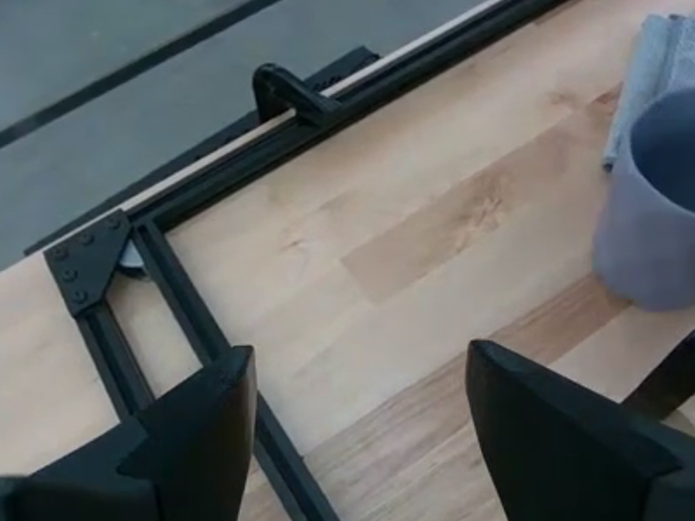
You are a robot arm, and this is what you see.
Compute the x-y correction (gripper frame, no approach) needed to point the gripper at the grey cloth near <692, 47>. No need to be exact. Right: 0.27 m, then up: 0.07 m.
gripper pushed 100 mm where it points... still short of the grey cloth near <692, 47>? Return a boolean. True
